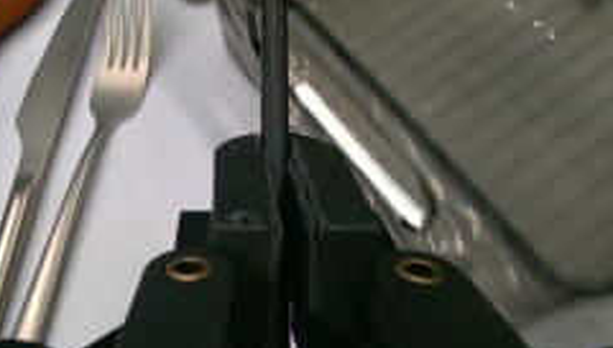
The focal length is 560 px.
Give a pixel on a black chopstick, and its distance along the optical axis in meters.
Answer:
[272,24], 0.099 meters

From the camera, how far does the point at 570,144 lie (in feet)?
0.688

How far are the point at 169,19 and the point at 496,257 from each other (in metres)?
0.173

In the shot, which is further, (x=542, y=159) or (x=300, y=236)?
(x=542, y=159)

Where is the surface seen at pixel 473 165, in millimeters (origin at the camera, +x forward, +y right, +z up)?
(207, 58, 4)

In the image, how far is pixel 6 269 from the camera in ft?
0.616

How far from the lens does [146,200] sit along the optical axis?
0.203 meters

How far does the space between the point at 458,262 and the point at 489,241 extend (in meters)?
0.026

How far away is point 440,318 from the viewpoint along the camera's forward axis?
0.217 feet

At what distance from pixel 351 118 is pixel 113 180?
4.04 inches

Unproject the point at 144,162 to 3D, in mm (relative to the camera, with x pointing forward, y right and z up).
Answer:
(210, -63, 4)

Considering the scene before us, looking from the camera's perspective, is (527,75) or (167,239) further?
(527,75)

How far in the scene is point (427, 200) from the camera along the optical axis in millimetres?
142

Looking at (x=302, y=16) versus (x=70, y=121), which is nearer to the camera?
(x=302, y=16)

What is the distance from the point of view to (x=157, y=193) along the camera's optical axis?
20.4cm

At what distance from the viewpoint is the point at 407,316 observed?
0.216ft

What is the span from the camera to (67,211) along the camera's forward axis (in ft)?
0.647

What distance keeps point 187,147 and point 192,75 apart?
0.033 metres
